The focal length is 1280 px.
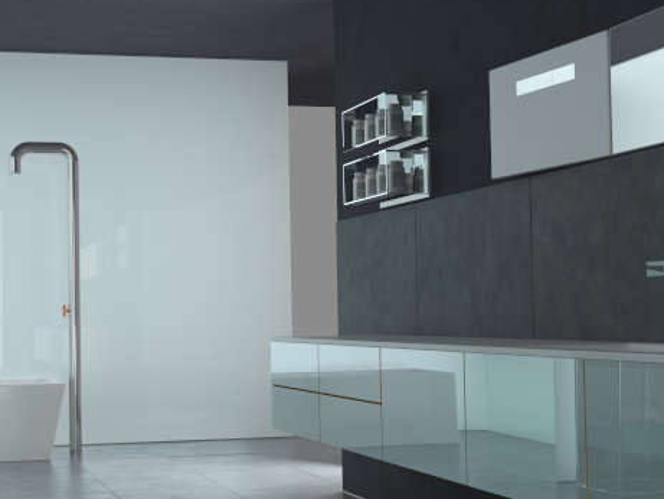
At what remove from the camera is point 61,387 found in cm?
1084

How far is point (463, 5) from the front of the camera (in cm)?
697

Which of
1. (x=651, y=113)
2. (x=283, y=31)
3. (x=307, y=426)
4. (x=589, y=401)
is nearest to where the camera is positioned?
(x=589, y=401)

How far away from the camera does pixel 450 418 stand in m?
5.31

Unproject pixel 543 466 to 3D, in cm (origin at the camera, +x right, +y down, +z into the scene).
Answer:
(74, 76, 456)

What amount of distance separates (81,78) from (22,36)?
2.98 feet

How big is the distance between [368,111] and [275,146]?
4.91m

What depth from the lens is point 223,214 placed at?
41.4 feet

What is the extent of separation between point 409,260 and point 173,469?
3.45 metres

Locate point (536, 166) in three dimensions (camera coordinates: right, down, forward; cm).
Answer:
(93, -38, 600)

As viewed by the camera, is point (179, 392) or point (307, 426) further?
point (179, 392)

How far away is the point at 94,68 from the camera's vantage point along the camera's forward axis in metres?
12.3

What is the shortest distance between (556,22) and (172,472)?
17.4 feet

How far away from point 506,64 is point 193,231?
645 cm

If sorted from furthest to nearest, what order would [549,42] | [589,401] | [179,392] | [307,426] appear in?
1. [179,392]
2. [307,426]
3. [549,42]
4. [589,401]

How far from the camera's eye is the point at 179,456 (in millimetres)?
11048

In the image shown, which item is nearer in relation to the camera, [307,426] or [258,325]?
[307,426]

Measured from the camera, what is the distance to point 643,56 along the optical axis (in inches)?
208

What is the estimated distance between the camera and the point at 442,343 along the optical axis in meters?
5.47

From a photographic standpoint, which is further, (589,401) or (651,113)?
(651,113)

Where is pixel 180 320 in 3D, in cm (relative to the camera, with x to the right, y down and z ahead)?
(-148, 70, 1242)

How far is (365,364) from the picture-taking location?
6254mm

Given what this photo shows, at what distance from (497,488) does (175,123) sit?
819cm
